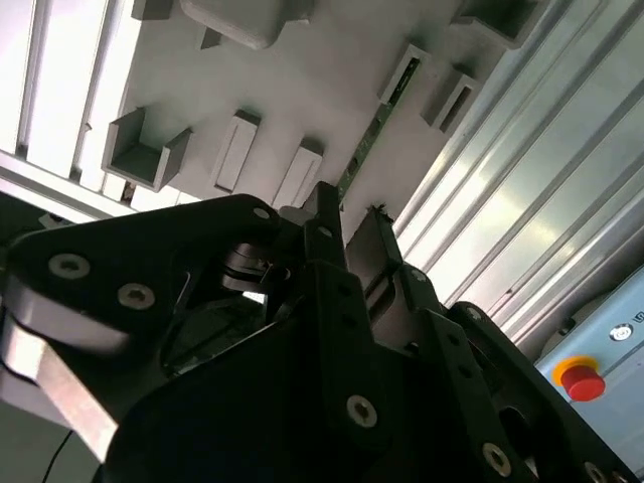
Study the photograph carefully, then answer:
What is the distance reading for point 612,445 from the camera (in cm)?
39.6

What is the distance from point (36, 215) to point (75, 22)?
4.083 feet

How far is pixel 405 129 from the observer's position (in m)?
0.266

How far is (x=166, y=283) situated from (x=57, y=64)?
266mm

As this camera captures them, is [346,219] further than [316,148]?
Yes

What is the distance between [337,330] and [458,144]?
9.44 inches

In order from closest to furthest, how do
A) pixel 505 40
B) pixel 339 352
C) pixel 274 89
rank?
1. pixel 339 352
2. pixel 505 40
3. pixel 274 89

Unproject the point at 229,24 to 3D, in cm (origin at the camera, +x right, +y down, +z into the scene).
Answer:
(-2.7, -6.4, 11.7)

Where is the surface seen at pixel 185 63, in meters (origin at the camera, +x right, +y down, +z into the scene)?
(-0.085, -0.111, 0.250)

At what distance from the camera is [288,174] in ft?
0.907

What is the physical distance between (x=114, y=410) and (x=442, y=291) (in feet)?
1.041

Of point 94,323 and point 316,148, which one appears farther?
point 316,148

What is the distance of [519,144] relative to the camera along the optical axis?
280 millimetres

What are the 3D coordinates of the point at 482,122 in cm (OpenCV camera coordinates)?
(11.1, -8.1, 27.2)

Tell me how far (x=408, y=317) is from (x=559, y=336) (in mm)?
302

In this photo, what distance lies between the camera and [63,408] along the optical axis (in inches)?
2.66

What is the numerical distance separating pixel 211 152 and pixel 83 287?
227mm

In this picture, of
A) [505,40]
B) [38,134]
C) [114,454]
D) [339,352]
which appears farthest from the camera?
[38,134]

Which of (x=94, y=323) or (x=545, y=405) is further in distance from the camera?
(x=545, y=405)

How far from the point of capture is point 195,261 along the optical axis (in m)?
0.092

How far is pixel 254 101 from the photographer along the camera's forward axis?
0.853 feet

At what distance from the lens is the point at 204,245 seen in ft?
0.300

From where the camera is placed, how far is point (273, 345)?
76 millimetres
